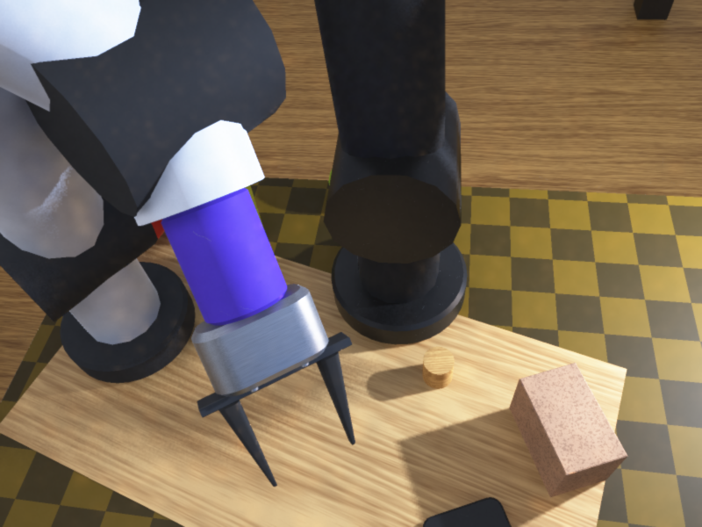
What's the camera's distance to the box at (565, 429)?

477 mm

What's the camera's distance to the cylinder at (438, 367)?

554 mm

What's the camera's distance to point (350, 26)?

355 mm

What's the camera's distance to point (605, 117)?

1783 mm

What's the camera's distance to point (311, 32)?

2180 mm

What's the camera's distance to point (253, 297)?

340 mm

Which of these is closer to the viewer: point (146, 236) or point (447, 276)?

Point (146, 236)

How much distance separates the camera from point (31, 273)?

459 mm

